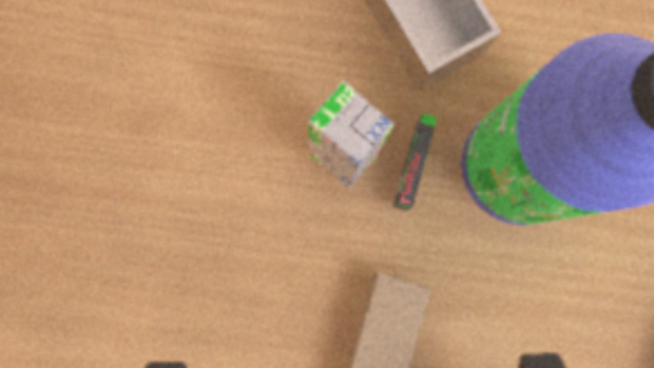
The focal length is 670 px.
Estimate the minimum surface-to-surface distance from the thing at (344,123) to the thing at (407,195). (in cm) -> Approx. 1.7cm
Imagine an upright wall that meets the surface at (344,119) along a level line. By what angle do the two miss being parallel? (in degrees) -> Approx. 90°
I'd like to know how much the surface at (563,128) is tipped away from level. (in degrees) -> Approx. 59°
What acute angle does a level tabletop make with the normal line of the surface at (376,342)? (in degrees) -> Approx. 90°
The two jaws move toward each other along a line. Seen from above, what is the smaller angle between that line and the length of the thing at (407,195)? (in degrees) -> Approx. 73°
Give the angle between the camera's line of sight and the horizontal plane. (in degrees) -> Approx. 84°
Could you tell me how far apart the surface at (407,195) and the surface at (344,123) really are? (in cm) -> Approx. 8.4cm
